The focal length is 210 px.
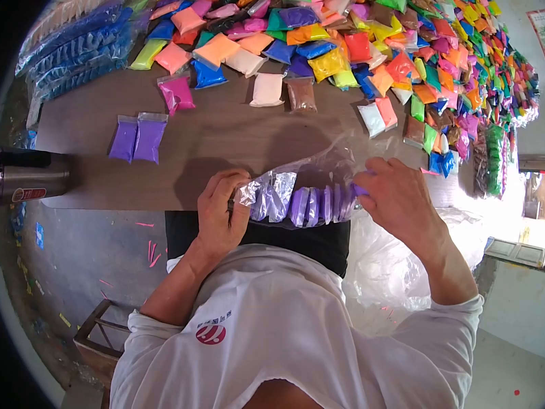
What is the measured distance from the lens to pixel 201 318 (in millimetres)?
274

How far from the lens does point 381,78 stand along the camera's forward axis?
1.018 ft

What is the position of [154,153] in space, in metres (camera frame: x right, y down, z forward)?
(-0.182, -0.075, 0.275)

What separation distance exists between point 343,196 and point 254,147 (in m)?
0.155

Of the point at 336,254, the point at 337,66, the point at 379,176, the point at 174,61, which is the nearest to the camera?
the point at 379,176

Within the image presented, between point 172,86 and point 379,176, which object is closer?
point 379,176

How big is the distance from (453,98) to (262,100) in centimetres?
47.3

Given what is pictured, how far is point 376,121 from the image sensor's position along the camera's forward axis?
1.101ft

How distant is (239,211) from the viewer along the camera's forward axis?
0.262 m

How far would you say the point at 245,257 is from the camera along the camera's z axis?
0.360 meters

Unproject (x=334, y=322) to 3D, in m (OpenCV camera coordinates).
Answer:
(0.080, 0.163, 0.245)

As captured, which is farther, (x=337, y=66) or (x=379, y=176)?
(x=337, y=66)

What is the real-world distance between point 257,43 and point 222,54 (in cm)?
7.1

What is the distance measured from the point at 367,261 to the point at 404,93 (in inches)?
16.35

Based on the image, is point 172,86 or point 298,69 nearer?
point 172,86

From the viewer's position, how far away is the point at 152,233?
892 mm

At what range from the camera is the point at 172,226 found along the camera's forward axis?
15.54 inches

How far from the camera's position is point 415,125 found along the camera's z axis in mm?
362

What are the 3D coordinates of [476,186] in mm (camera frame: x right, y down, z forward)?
(700, -61, 462)

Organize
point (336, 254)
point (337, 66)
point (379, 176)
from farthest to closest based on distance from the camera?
point (336, 254) > point (337, 66) > point (379, 176)

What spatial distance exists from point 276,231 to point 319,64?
32.5cm

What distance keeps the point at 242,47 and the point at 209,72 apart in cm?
7.6

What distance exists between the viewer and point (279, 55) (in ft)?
0.950
